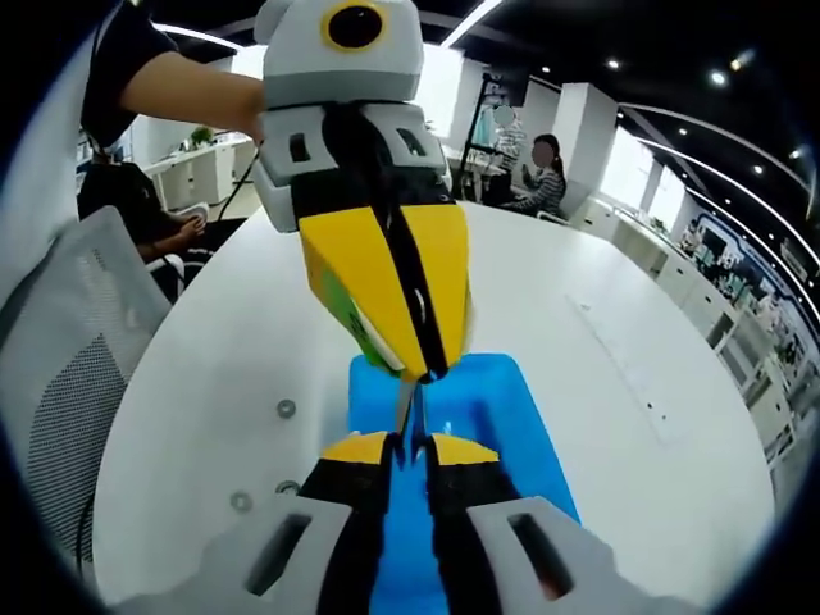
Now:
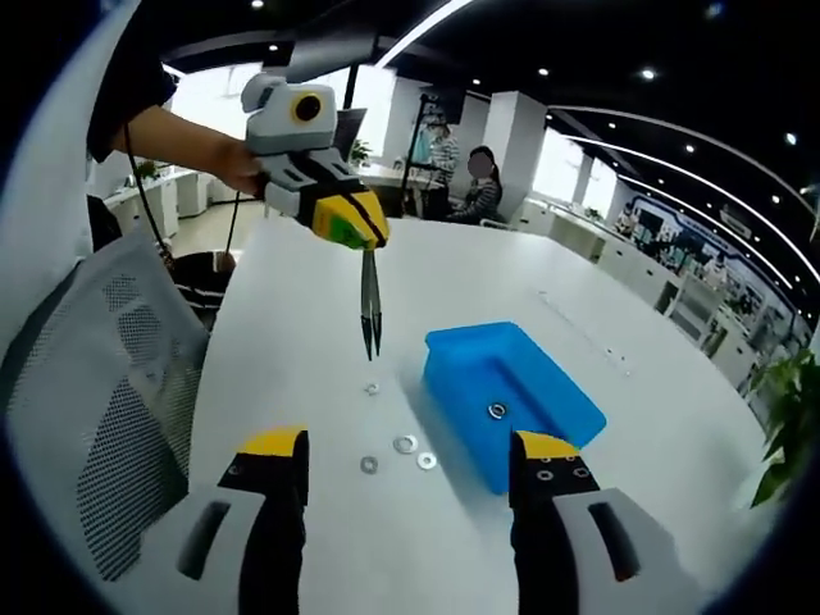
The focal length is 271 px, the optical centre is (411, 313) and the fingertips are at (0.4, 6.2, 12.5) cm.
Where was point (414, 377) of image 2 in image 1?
[343, 403]
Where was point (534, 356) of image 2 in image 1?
[523, 405]
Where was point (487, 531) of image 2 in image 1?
out of view
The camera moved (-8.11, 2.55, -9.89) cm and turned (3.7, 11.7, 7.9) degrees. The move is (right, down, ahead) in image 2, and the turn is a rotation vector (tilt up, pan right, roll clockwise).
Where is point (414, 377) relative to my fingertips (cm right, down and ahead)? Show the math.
Same point in image 1: (343, 403)
Lens distortion: small
Corrected for the turn = (343, 403) rotated by (-3.7, -11.7, -7.9) degrees = (294, 444)
Shift in x = 294 - 414 = -120 px
Pixels from centre = 294 - 411 = -117 px
Depth = (focal length × move right - pixels from centre × move ahead) / shift = (271 × (-8.11) - (-117) × (-9.89)) / (-120) = (-2197.81 - 1157.13) / (-120) = -3354.94 / (-120) = 28.0 cm
Right of the camera ≈ 0.3 cm
Down from the camera ≈ 6.8 cm
Offset = (right, down, depth) - fingertips = (0.3, 6.8, 28.0) - (0.4, 6.2, 12.5) = (-0.1, 0.6, 15.5) cm
Between the fingers? no
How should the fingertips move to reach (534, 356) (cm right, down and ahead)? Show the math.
Same point in image 1: (523, 405)
Lens distortion: small
Corrected for the turn = (523, 405) rotated by (-3.7, -11.7, -7.9) degrees = (476, 406)
Shift in x = 476 - 534 = -58 px
Pixels from centre = 476 - 411 = 65 px
Depth = (focal length × move right - pixels from centre × move ahead) / shift = (271 × (-8.11) - 65 × (-9.89)) / (-58) = (-2197.81 - (-642.85)) / (-58) = -1554.96 / (-58) = 26.8 cm
Right of the camera ≈ 13.3 cm
Down from the camera ≈ 4.7 cm
Offset = (right, down, depth) - fingertips = (13.3, 4.7, 26.8) - (0.4, 6.2, 12.5) = (12.9, -1.5, 14.3) cm
Between the fingers? no
